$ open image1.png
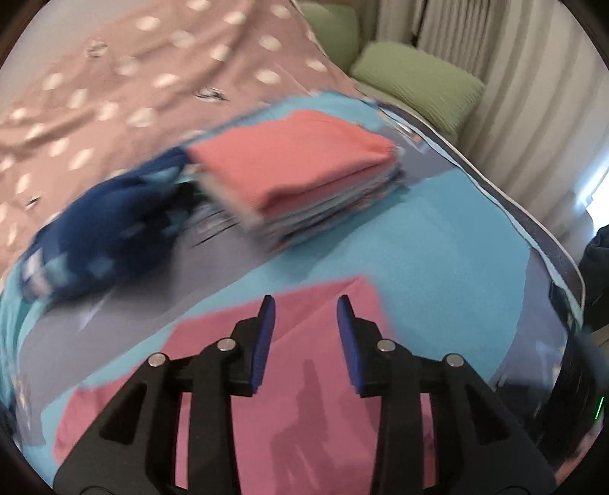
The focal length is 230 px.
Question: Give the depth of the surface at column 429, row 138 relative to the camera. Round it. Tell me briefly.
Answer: About 51 cm.

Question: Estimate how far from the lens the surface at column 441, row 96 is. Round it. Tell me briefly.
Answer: Depth: 61 cm.

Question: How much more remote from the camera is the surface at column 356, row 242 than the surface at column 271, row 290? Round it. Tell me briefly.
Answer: By about 3 cm.

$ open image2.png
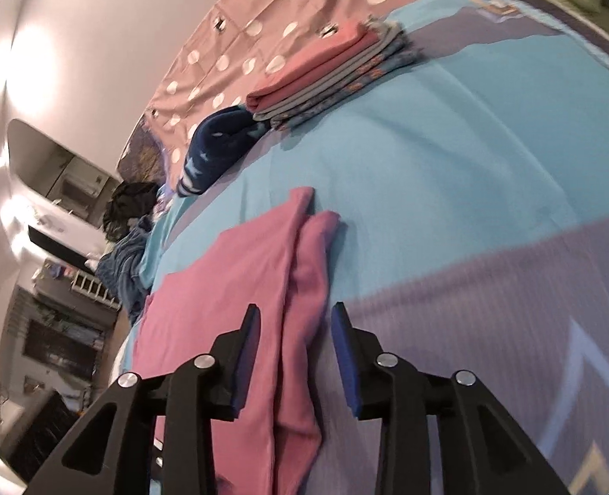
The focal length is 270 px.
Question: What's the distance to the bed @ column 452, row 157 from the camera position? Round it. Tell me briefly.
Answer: Depth: 16 cm.

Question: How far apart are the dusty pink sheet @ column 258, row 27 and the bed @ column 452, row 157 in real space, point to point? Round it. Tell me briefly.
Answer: 101 cm

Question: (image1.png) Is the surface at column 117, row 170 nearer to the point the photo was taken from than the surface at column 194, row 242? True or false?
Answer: false

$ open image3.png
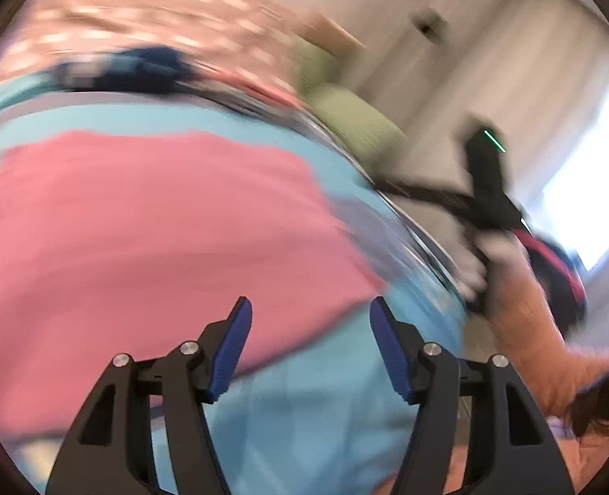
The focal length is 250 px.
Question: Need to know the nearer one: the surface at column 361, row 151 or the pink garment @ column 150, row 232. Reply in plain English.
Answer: The pink garment @ column 150, row 232, by the look of it.

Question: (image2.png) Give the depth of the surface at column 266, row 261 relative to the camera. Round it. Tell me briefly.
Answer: Approximately 23 cm.

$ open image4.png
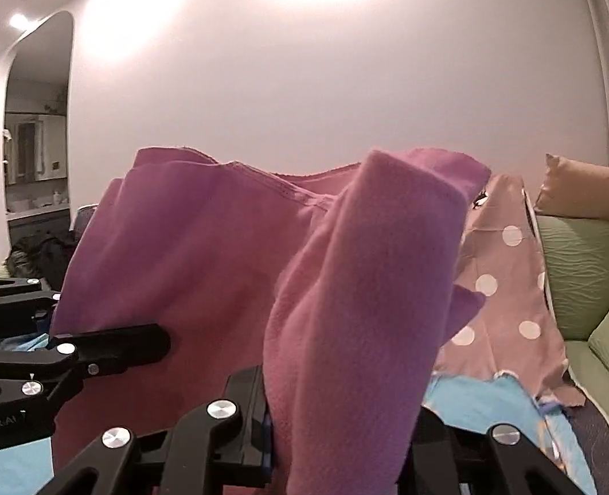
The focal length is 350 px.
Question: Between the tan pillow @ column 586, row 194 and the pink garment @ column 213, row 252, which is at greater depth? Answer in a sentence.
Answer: The tan pillow sits farther back.

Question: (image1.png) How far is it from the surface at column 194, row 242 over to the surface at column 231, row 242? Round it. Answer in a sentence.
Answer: It comes to 4 cm.

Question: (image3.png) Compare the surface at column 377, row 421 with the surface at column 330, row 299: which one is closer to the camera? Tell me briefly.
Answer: Should be the surface at column 377, row 421.

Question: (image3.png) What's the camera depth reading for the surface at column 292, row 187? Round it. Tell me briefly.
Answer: Approximately 32 cm.

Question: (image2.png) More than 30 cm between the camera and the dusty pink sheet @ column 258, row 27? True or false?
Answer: true

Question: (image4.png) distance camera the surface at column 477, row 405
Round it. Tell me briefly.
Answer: Roughly 56 cm.

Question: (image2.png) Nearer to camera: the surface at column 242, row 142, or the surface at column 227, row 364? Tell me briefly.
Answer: Looks like the surface at column 227, row 364.

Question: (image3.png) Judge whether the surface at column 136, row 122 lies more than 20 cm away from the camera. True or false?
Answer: true

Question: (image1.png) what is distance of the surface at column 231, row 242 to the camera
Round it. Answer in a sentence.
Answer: The depth is 24 cm.

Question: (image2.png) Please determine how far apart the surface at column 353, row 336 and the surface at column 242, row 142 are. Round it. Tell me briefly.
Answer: About 41 cm.

